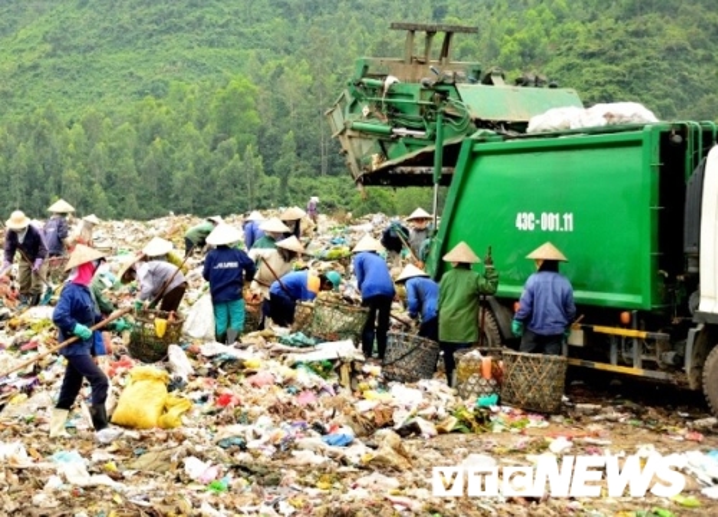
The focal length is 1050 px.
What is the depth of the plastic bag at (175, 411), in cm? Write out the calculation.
Endpoints: (178, 395), (165, 428)
Real size ~ 25.6 cm
Size in pixels = sqrt((178 - 165)**2 + (428 - 395)**2) = 35 px
Depth = focal length * real size / size in pixels = 1050 * 25.6 / 35 = 768.0 cm
